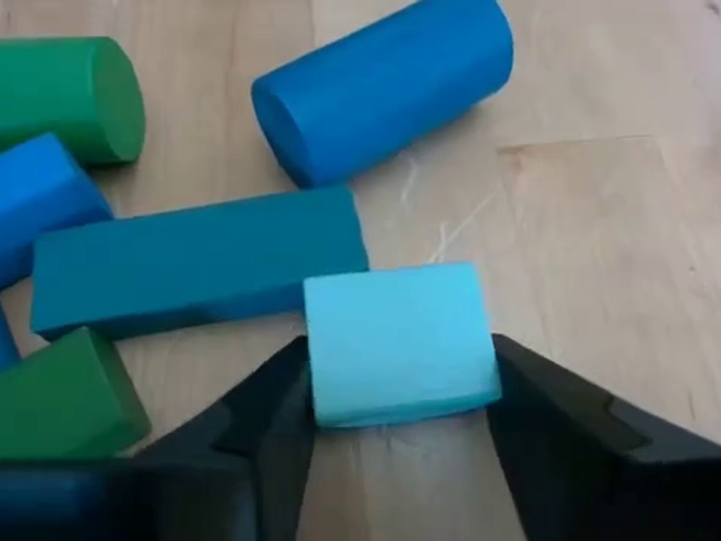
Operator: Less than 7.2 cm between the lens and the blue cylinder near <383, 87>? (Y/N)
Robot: N.
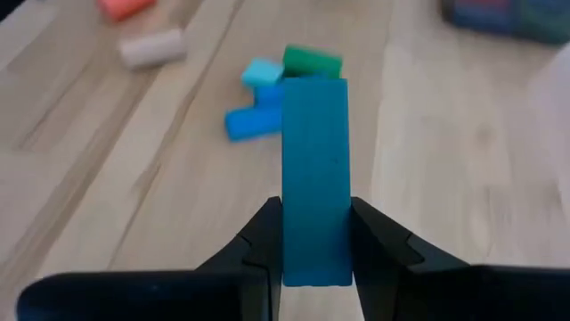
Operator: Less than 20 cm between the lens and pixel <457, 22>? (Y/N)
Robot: N.
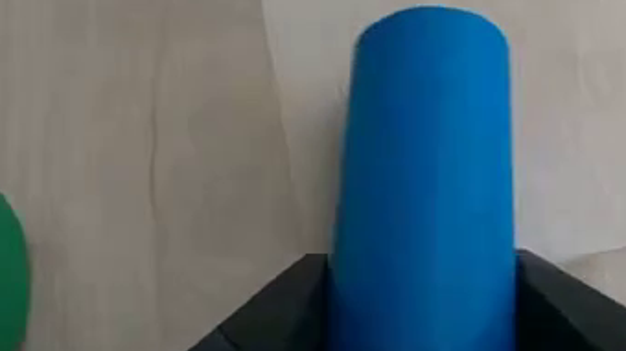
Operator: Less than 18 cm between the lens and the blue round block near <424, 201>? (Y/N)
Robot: Y.
